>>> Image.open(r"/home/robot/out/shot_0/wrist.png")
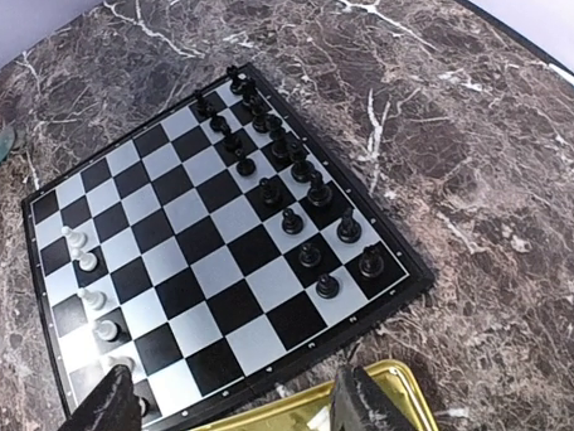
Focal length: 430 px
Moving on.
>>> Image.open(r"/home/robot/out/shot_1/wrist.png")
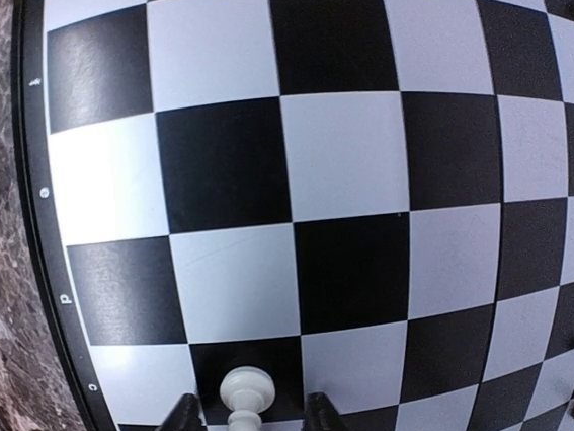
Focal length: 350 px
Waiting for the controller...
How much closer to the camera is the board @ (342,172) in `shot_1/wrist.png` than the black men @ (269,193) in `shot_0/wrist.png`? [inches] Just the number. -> 9.7
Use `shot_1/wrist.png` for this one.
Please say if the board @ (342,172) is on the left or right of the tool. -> right
